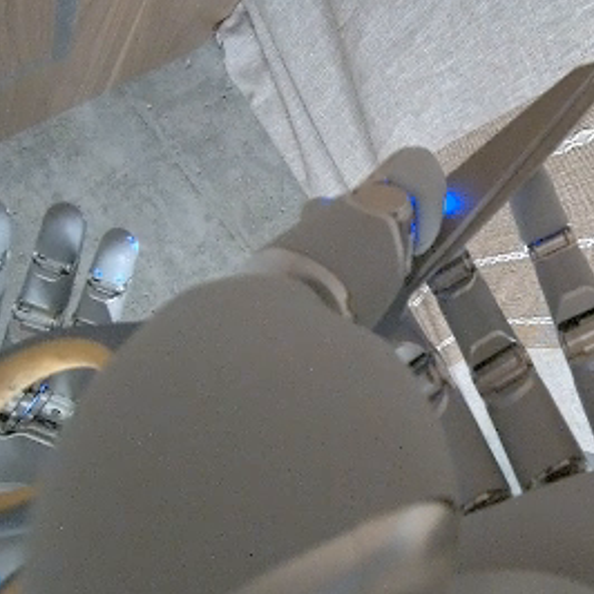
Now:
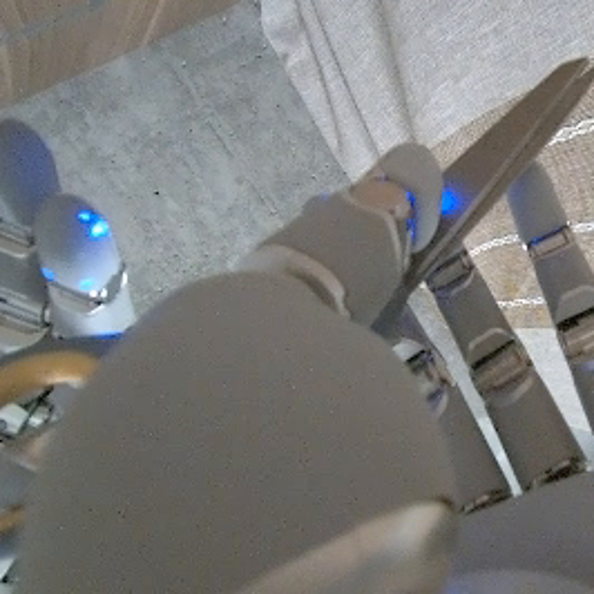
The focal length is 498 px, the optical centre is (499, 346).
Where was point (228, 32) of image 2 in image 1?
[193, 74]
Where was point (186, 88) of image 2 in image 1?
[152, 130]
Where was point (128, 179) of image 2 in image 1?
[94, 222]
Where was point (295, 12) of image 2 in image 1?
[259, 53]
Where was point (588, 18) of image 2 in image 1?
[536, 57]
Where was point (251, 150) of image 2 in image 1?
[219, 188]
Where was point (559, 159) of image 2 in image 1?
hidden
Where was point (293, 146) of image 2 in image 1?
[261, 181]
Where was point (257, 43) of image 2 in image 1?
[222, 84]
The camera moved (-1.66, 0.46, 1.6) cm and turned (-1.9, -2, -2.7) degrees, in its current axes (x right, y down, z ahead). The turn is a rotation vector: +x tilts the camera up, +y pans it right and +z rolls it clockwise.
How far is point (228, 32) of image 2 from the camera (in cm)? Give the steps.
Match in image 1: (193, 74)
Lens distortion: small, but non-square pixels can throw off triangulation
Depth by eye ≈ 75.5 cm
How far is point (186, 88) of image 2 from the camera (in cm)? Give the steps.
Match in image 1: (152, 130)
Lens distortion: small, but non-square pixels can throw off triangulation
Depth by eye ≈ 72.9 cm
